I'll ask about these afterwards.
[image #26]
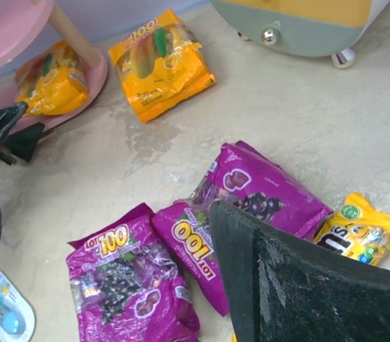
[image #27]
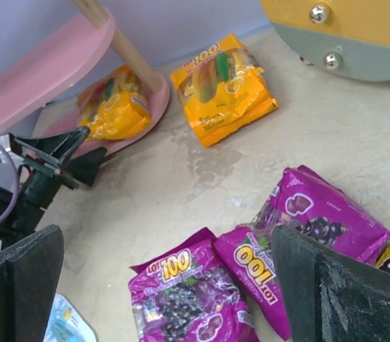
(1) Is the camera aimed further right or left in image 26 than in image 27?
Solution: right
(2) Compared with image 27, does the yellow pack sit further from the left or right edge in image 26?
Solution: right
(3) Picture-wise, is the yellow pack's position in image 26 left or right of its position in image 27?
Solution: left
